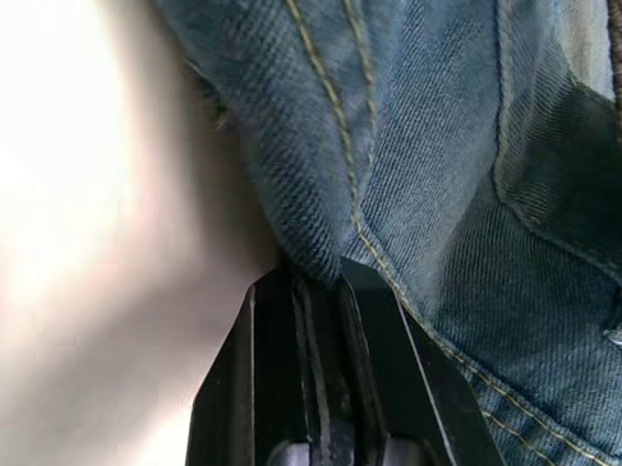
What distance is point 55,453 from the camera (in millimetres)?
75

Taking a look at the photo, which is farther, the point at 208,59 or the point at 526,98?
the point at 526,98

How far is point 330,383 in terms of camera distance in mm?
62

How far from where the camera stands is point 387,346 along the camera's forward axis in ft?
0.214

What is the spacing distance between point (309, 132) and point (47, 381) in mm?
53

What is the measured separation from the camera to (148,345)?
0.084 m

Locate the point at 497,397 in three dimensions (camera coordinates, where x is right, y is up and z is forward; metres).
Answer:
(0.047, -0.041, 0.127)

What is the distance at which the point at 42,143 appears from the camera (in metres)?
0.067

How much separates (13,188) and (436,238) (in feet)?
0.301

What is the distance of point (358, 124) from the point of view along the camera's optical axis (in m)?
0.075

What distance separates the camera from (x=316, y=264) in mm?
75

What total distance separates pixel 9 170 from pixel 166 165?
0.023m

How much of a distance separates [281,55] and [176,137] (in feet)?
0.082

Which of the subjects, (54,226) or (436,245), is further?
(436,245)

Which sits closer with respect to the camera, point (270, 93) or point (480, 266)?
point (270, 93)

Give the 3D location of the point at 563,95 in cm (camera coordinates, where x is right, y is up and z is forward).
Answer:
(7.3, 4.0, 14.8)

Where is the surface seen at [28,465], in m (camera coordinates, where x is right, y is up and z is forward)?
(-0.043, -0.035, 0.072)

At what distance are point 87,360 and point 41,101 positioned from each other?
0.130ft

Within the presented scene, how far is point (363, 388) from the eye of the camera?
61 millimetres

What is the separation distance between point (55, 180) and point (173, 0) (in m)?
0.030

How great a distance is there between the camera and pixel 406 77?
0.338 feet
